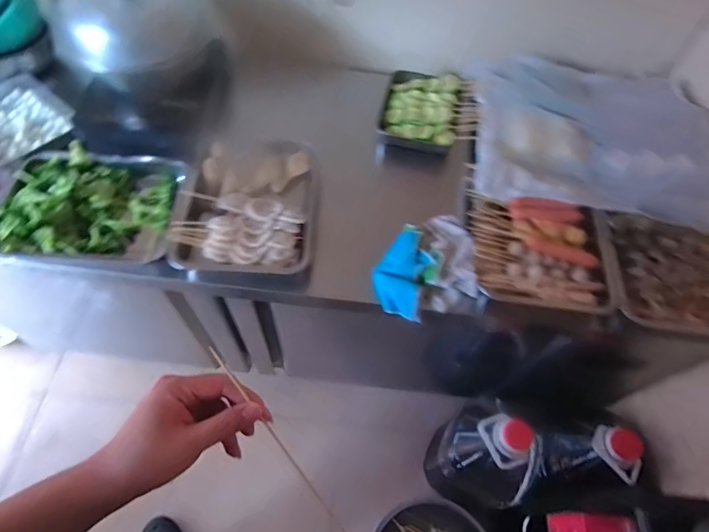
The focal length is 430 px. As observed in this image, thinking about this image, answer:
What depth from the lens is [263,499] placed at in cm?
140.3

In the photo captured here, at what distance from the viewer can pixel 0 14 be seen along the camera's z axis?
3.360ft

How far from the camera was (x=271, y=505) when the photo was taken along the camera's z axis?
4.584ft

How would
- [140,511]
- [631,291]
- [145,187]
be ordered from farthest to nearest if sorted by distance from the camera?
[140,511] → [145,187] → [631,291]

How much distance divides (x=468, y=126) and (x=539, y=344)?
2.017 ft

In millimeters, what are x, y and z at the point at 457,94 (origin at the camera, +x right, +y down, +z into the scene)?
(260, -432, 1090)

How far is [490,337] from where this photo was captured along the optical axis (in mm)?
1289

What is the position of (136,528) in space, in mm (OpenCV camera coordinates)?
(-646, 778, 1287)

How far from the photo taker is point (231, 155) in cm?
97.1

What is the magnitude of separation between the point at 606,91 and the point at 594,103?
0.04 m

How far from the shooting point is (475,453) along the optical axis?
1118 millimetres

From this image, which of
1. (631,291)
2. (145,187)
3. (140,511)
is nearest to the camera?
(631,291)

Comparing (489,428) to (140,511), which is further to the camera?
(140,511)

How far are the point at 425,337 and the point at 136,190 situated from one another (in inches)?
36.89

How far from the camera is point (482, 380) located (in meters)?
1.30

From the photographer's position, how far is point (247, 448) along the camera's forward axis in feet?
4.80

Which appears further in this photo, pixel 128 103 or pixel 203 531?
pixel 203 531

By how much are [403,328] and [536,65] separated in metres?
0.85

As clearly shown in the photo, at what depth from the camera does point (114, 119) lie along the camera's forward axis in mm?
1002

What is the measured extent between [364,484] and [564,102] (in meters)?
1.25

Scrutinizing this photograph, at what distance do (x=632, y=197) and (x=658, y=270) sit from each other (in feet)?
0.56

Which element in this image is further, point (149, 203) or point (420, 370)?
point (420, 370)

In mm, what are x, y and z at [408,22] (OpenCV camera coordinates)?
(261, -1173, 2088)
